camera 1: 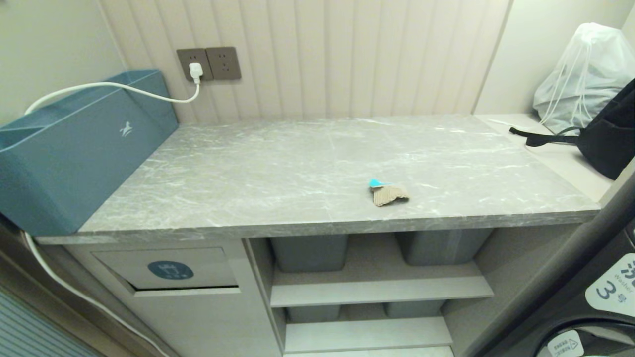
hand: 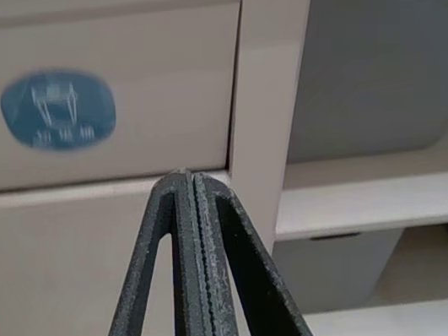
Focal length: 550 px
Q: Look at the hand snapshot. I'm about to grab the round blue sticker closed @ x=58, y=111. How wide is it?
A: About 98 mm.
